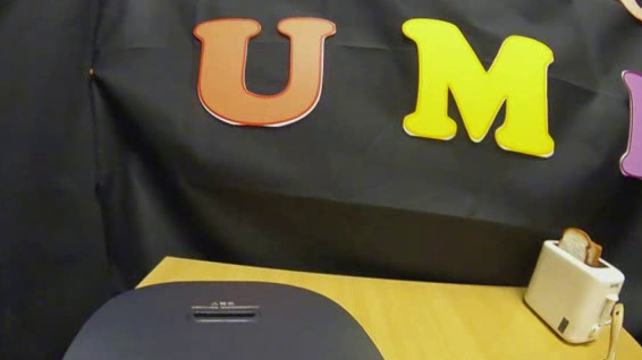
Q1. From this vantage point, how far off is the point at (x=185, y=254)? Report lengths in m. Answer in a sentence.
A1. The point at (x=185, y=254) has a depth from the camera of 0.769 meters.

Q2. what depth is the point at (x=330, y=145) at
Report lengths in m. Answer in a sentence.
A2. The point at (x=330, y=145) lies at roughly 0.717 meters from the camera.

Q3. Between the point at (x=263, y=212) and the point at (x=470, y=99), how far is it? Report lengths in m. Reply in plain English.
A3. Straight-line distance, the point at (x=470, y=99) to the point at (x=263, y=212): 0.506 meters.

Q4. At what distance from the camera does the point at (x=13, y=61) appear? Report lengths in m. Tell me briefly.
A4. The depth at the point at (x=13, y=61) is 0.548 meters.

